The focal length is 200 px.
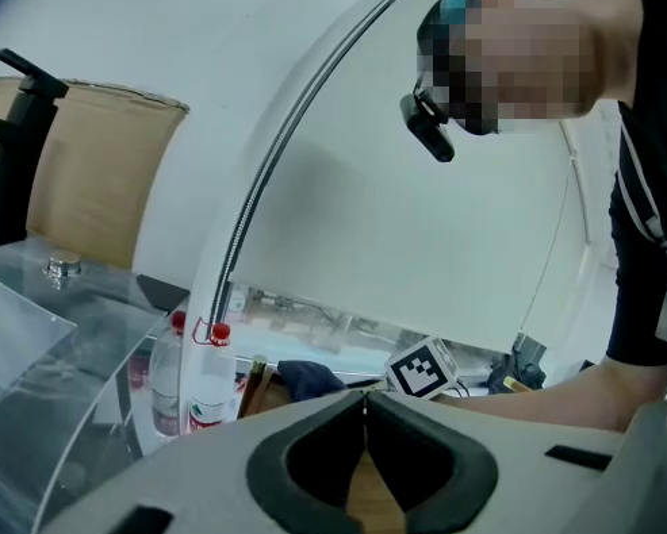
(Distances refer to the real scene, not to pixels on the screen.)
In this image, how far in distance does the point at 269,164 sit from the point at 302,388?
453 mm

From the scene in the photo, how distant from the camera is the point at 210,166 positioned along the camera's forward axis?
22.4 centimetres

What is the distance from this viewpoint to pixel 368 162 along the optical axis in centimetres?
51.0

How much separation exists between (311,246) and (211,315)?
0.303 m

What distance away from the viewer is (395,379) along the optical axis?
207 mm

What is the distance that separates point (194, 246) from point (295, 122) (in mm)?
377

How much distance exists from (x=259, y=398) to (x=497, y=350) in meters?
1.428

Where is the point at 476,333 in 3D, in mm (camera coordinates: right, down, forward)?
(726, 329, 843)

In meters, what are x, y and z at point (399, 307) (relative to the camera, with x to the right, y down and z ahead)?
(0.217, 0.133, 0.634)

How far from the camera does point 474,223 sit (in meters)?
0.681

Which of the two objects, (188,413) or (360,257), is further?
(360,257)

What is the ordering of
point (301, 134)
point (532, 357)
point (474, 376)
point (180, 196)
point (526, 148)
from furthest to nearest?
point (532, 357)
point (474, 376)
point (526, 148)
point (301, 134)
point (180, 196)

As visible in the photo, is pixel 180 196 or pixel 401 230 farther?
pixel 401 230

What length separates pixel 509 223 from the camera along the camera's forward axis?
2.536 feet

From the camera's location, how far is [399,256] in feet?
1.957

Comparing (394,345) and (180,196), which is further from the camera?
(394,345)

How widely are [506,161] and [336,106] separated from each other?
2.674 feet

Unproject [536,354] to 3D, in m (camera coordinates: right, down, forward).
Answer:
(2.639, 1.102, 1.726)

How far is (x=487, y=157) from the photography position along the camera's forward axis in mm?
648

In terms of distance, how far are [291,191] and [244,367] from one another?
571 millimetres

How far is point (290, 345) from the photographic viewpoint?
36.42 inches

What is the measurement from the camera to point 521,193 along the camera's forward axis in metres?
0.774

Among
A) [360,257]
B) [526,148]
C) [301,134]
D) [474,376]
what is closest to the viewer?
[301,134]
